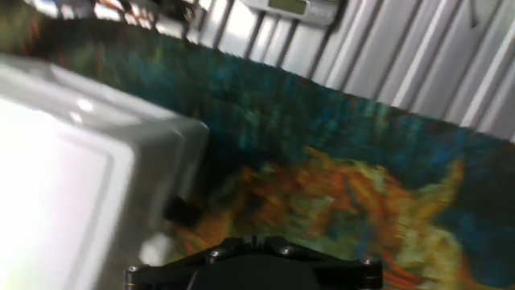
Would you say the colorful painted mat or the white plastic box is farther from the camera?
The colorful painted mat
